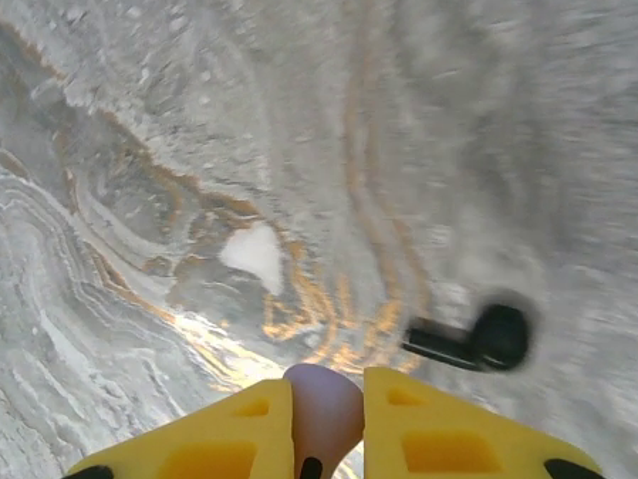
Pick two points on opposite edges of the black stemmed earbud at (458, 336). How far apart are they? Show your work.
Real size ≈ 3.2 cm
Opposite edges: (404, 336), (532, 336)
Apparent size = 532 − 404 = 128 px
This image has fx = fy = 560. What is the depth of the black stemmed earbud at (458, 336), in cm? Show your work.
Distance = focal length × real size ÷ apparent size = 560 × 3.2 ÷ 128 = 14.0 cm
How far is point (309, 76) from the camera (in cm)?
15.3
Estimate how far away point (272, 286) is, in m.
0.161
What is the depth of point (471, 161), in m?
0.141
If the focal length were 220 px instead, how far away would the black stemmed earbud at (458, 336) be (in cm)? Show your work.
Distance = focal length × real size ÷ apparent size = 220 × 3.2 ÷ 128 = 5.5 cm
